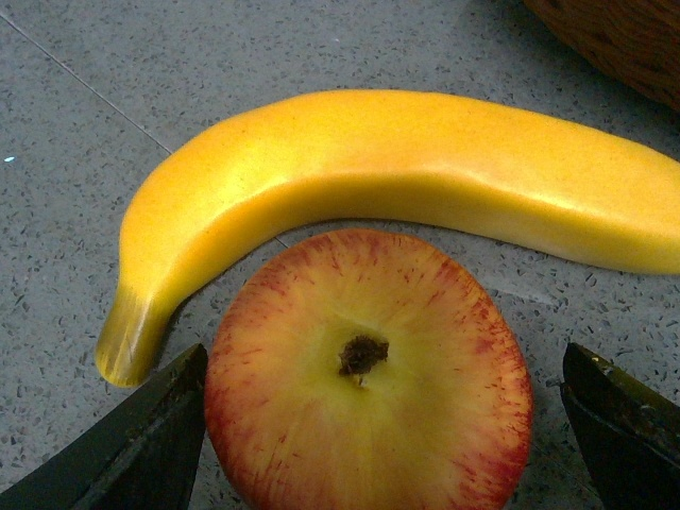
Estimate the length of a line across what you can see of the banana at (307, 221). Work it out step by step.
Actual size ≈ 15.8 cm
Opposite edges: (120, 260), (652, 150)
Size in the image = √((652 - 120)² + (260 - 150)²) = 543 px
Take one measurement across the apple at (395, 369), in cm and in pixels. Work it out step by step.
Actual size ≈ 5.9 cm
Opposite edges: (208, 369), (526, 369)
Size in the image = 526 - 208 = 318 px
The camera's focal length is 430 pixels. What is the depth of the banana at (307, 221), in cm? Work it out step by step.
Depth = focal length × actual size / size in the image = 430 × 15.8 / 543 = 12.5 cm
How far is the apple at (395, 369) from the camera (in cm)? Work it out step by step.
Depth = focal length × actual size / size in the image = 430 × 5.9 / 318 = 8.0 cm
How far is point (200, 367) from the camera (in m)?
0.09
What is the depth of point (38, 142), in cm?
17.8
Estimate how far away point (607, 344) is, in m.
0.13
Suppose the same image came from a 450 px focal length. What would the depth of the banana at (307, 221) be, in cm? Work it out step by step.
Depth = focal length × actual size / size in the image = 450 × 15.8 / 543 = 13.1 cm
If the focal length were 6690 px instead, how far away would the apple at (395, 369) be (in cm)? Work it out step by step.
Depth = focal length × actual size / size in the image = 6690 × 5.9 / 318 = 124.1 cm
